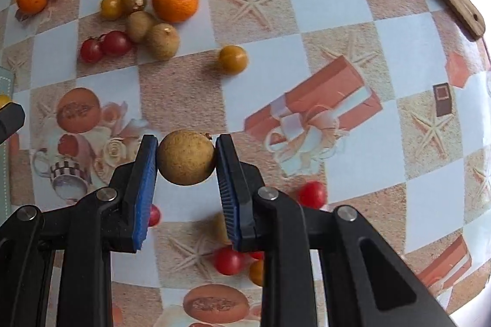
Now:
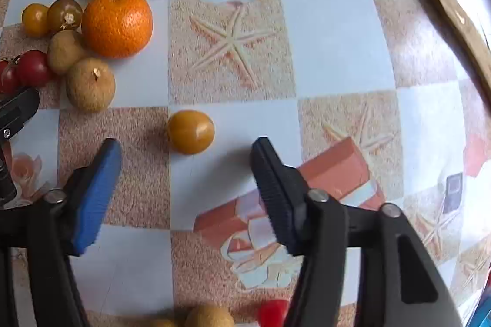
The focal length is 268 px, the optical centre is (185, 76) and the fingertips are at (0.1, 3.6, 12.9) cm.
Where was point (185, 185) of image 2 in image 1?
[234, 98]
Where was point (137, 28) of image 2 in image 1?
[190, 0]
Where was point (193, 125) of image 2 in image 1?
[234, 54]
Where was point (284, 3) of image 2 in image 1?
out of view
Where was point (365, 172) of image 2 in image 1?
[359, 80]
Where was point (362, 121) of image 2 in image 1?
[349, 44]
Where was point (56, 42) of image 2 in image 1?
[132, 19]
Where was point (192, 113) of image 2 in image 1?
[232, 47]
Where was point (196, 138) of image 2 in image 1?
[237, 62]
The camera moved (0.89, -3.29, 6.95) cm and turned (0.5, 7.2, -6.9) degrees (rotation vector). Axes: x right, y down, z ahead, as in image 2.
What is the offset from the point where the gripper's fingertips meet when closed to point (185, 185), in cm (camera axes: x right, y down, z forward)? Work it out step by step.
In image 1: (234, 98)
Lens distortion: small
Without the rotation = (234, 98) rotated by (-0.5, -7.2, 6.9) degrees = (197, 104)
Disparity in y = 104 - 185 = -81 px
Pixels from centre = 104 - 76 = 28 px
Depth = (focal length * move down - pixels from centre * move ahead) / disparity = (268 * (-3.29) - 28 * 6.95) / (-81) = (-881.72 - 194.6) / (-81) = -1076.32 / (-81) = 13.3 cm
Right of the camera: about 0.0 cm
Down from the camera: about 5.7 cm
From the fingertips = (right, down, depth) - fingertips = (0.0, 5.7, 13.3) - (0.1, 3.6, 12.9) = (-0.1, 2.1, 0.4) cm
Would the fingertips close on that exact spot? no
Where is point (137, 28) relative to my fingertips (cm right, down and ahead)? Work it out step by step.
In image 1: (190, 0)
Lens distortion: too large to triangulate
Estimated depth: about 12.5 cm
Right of the camera = (x - centre x) * depth / focal length = (137 - 185) * 12.5 / 268 = -2.2 cm
Down from the camera = (y - centre y) * depth / focal length = (28 - 76) * 12.5 / 268 = -2.2 cm
From the fingertips = (right, down, depth) - fingertips = (-2.2, -2.2, 12.5) - (0.1, 3.6, 12.9) = (-2.3, -5.8, -0.4) cm
Would the fingertips close on that exact spot? no
